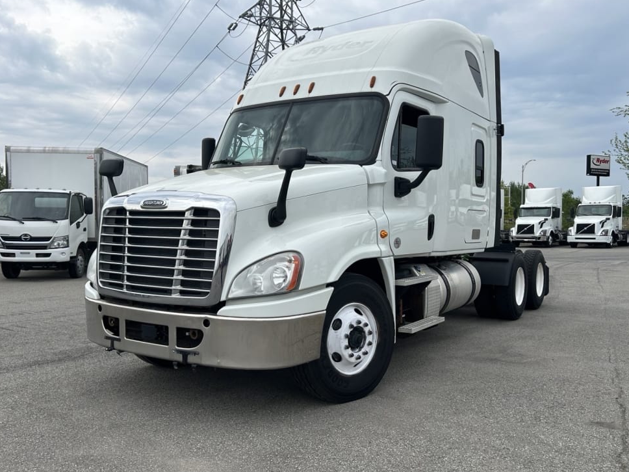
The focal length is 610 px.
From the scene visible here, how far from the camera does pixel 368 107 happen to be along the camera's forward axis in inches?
221

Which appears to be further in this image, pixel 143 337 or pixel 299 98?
pixel 299 98

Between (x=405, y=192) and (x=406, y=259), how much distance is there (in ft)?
2.81

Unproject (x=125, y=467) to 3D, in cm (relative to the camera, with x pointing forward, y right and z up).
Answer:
(365, -115, -140)

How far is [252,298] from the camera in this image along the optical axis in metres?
4.29

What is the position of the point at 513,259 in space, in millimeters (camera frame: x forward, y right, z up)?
(8743, 2875, -343)

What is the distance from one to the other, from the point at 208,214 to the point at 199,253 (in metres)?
0.28

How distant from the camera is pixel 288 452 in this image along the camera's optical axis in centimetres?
388

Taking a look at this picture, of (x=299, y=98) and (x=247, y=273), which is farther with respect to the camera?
(x=299, y=98)

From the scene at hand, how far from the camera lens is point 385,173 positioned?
5459 mm

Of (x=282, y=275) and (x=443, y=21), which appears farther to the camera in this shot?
(x=443, y=21)

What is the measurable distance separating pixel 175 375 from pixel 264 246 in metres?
2.12

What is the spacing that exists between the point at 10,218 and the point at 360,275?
13.0m

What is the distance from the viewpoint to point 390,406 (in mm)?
4804

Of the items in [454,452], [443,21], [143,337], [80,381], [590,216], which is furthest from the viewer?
[590,216]

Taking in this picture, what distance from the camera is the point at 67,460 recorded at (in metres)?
3.76

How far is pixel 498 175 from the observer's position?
8.31 meters

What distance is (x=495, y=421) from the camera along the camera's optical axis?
174 inches

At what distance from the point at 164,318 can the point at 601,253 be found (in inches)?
1152

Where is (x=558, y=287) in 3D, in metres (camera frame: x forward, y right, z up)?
(13.76, 5.55, -1.16)

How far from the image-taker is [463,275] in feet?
24.7

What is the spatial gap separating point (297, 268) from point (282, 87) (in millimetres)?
2592

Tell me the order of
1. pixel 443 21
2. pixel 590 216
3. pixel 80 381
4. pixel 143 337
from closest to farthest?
pixel 143 337
pixel 80 381
pixel 443 21
pixel 590 216
